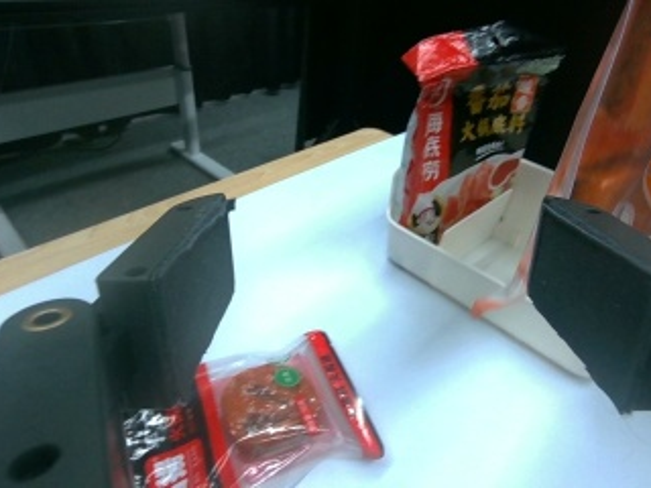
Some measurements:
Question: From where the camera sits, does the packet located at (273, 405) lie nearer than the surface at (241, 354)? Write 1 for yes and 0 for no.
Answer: 1

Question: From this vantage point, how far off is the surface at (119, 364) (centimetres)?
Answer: 7.6 cm.

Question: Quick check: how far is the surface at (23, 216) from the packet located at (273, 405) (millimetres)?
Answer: 1669 mm.

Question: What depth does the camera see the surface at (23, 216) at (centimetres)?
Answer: 158.9 cm.

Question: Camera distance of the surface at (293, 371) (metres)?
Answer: 0.300 m.

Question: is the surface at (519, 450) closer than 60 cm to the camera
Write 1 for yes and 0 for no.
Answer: 1

